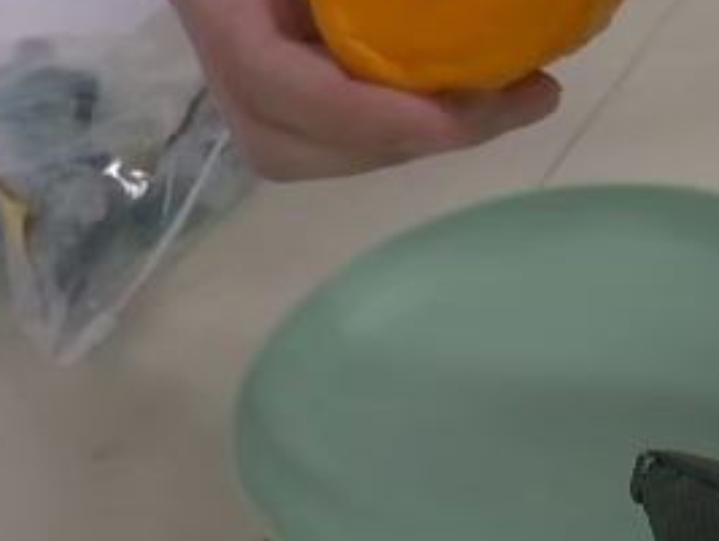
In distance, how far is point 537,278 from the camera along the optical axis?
0.406 metres

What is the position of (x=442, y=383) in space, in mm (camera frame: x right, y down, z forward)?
(28, 39, 375)

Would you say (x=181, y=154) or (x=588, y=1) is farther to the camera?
(x=181, y=154)

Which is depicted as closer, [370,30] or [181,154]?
[370,30]

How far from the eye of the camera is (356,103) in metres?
0.223

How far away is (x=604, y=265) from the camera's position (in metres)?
0.398

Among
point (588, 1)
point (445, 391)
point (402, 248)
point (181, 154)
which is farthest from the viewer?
point (181, 154)

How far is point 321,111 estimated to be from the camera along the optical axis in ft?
0.740

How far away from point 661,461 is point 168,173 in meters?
0.424

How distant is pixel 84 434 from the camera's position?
16.63 inches

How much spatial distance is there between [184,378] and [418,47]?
0.831 feet

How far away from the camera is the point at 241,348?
1.446 feet

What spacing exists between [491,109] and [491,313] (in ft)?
0.597

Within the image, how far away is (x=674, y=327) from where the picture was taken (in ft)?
1.185

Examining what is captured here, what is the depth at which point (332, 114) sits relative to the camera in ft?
0.739

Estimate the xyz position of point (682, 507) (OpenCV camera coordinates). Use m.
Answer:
(0.029, 0.021, 0.100)

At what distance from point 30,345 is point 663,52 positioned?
0.323m

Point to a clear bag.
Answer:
(33,192)
